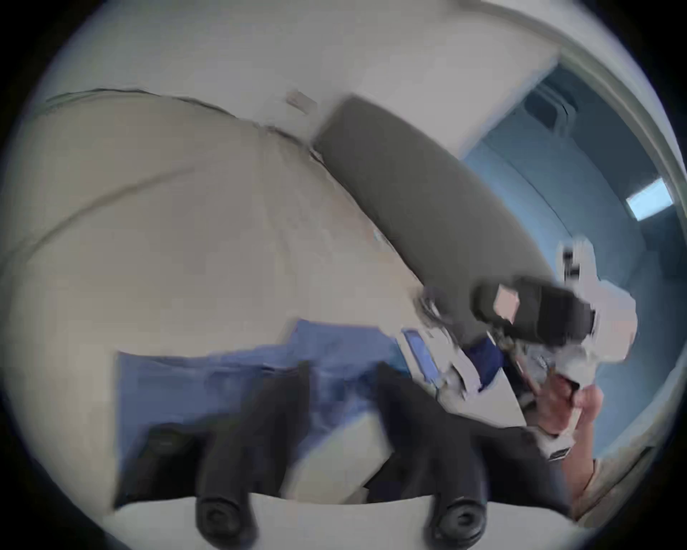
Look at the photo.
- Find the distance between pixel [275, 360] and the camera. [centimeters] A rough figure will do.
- 26cm
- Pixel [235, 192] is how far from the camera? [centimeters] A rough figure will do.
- 44cm
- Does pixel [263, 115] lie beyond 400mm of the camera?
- Yes
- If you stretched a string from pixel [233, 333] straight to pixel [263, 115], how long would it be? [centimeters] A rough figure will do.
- 127cm
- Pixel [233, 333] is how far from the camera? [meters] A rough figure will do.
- 0.25m
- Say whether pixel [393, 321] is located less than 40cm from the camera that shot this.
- No
